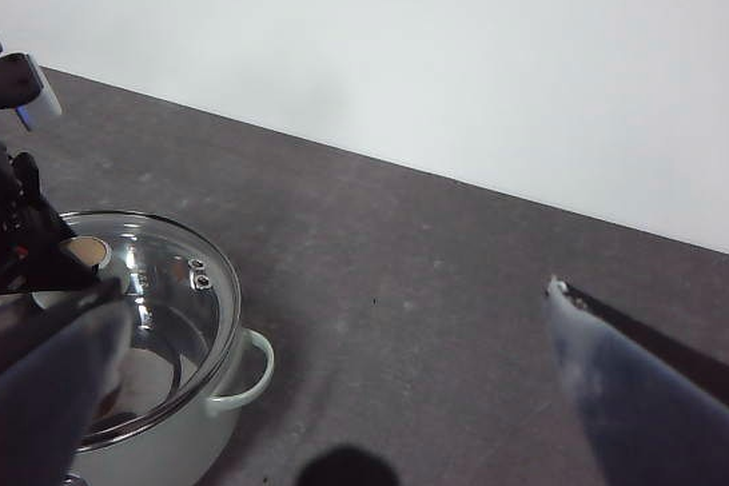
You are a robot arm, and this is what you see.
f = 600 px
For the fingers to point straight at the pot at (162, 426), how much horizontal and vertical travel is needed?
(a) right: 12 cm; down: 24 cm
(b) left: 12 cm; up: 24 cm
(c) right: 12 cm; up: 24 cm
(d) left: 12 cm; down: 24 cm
(d)
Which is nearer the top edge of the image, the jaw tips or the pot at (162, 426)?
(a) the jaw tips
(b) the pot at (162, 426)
(a)
